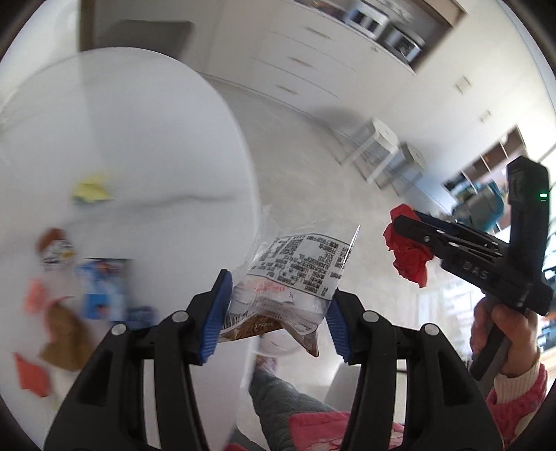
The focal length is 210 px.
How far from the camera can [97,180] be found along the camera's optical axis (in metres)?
0.201

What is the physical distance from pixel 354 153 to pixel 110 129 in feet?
5.232

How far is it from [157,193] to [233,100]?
5.241 feet

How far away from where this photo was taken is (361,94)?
1.429 m

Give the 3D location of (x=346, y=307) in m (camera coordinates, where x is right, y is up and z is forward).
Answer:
(0.031, -0.035, 0.083)

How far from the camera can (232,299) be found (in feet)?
0.336

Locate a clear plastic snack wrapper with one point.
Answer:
[295, 273]

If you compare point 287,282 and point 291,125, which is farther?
point 291,125

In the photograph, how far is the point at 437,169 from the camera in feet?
5.761

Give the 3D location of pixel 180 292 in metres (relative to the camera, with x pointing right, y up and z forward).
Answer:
(-0.096, -0.069, 0.196)

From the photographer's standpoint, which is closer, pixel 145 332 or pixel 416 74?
pixel 145 332

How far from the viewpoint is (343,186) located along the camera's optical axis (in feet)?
4.852

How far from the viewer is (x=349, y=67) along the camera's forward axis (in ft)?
4.128

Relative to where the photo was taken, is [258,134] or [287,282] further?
[258,134]

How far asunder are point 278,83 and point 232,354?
6.290 feet

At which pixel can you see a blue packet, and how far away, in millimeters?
(101, 291), 138 millimeters

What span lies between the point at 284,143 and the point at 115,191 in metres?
1.377

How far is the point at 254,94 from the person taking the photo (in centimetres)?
160.4

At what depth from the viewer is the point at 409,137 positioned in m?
1.601
